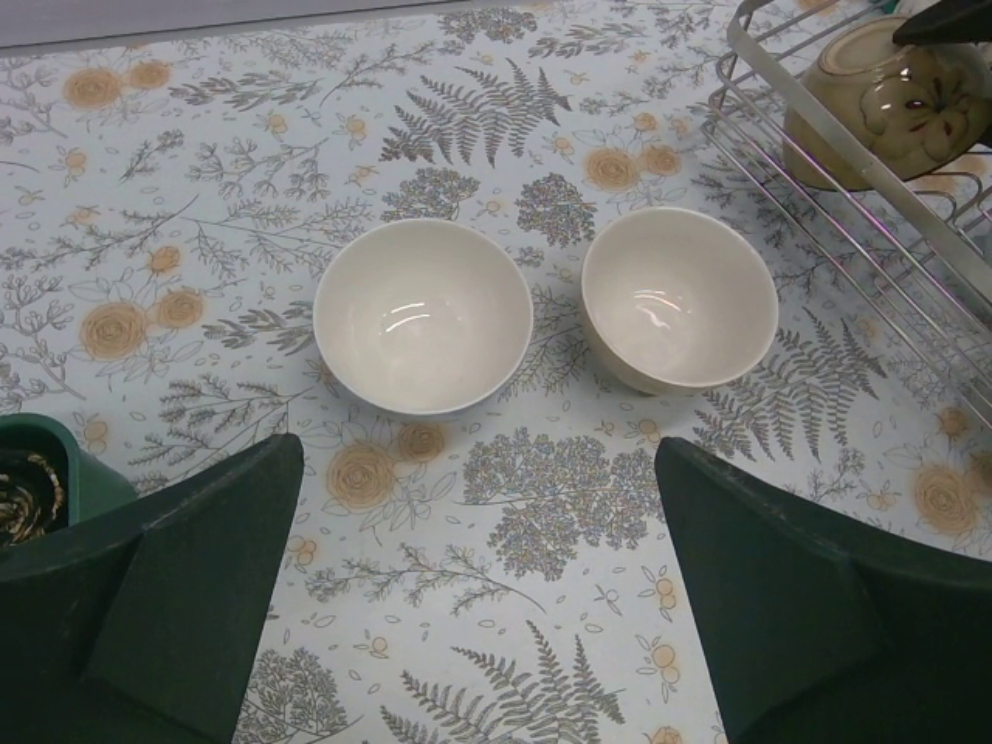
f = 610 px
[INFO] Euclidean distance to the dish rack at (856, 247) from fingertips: 41.5 centimeters
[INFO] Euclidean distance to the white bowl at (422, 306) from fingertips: 23.3 centimeters
